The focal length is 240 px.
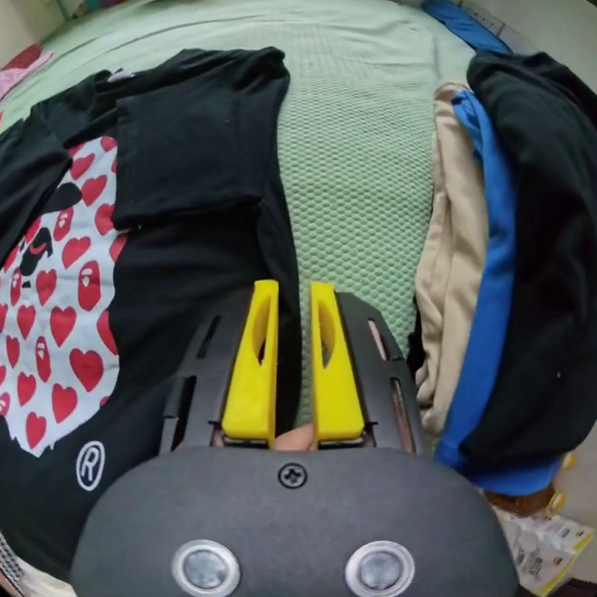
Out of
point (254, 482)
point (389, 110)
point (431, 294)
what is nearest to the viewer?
point (254, 482)

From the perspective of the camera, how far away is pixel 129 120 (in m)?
0.20

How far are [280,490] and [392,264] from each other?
0.19 metres

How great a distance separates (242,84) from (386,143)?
0.18 metres

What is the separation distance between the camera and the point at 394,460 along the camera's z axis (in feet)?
0.15

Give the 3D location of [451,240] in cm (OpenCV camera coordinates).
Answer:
(11.2, -4.2, 15.4)

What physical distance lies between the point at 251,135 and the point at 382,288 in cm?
18.6

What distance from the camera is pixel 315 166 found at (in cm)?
20.5

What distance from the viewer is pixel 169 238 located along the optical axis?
179mm

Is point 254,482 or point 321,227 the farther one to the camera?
point 321,227

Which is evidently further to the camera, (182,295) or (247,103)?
(247,103)

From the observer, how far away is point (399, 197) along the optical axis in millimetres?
208

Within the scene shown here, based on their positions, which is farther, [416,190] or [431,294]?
[416,190]

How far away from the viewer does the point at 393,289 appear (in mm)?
191

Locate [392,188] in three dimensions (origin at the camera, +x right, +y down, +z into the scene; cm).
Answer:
(9.0, -10.5, 20.9)

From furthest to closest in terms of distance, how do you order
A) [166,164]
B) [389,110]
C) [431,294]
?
[389,110] → [166,164] → [431,294]

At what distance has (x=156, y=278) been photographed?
6.83 inches

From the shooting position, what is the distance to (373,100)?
0.768 ft

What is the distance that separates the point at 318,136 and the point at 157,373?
0.26 meters

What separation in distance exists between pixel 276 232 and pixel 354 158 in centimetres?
11.8

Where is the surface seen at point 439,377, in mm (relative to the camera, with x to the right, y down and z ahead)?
(74, 42, 111)

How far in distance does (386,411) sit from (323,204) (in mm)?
176

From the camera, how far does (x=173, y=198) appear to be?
181 mm
